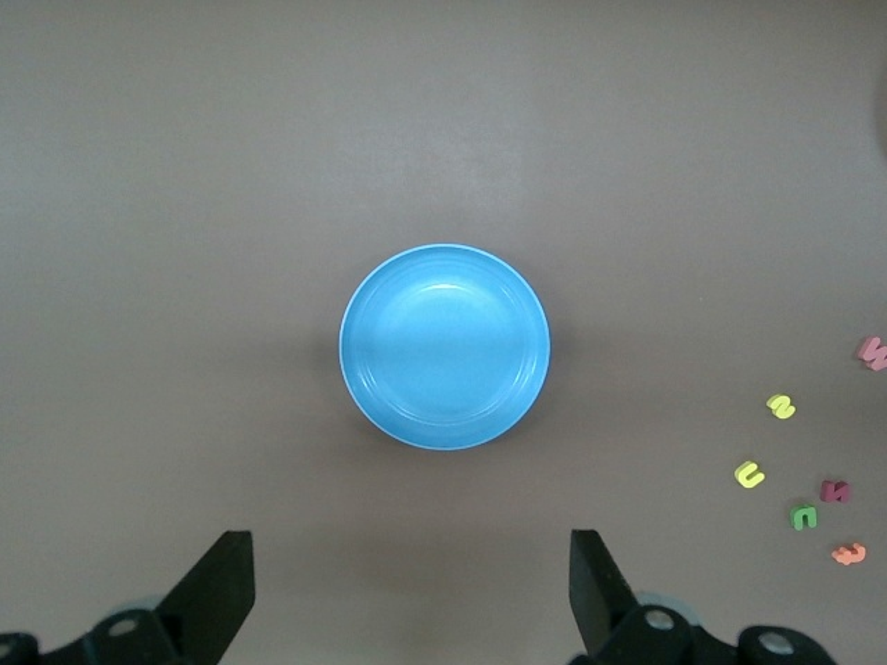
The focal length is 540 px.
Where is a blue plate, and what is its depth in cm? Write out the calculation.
Pixel: (445, 345)
Edge pixels: (340, 347), (549, 347)
Apparent span = 549 - 340 = 209 px
Actual span ≈ 19.6 cm
Distance = focal length × actual span / apparent span = 540 × 19.6 / 209 = 50.6 cm
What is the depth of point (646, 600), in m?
0.581
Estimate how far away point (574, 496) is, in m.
0.559
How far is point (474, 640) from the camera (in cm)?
58.8
